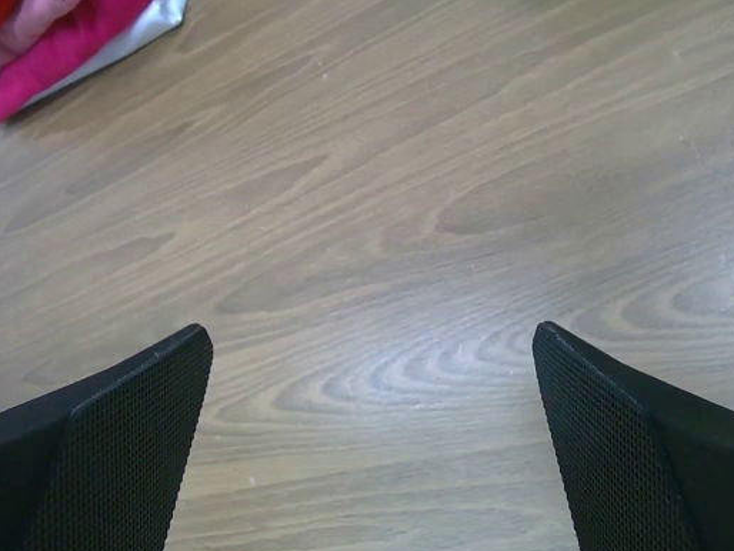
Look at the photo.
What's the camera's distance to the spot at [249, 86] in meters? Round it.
0.38 m
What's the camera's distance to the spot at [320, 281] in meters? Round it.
0.32 m
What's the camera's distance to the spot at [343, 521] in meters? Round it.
0.29 m
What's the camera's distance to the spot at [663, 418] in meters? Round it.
0.08 m
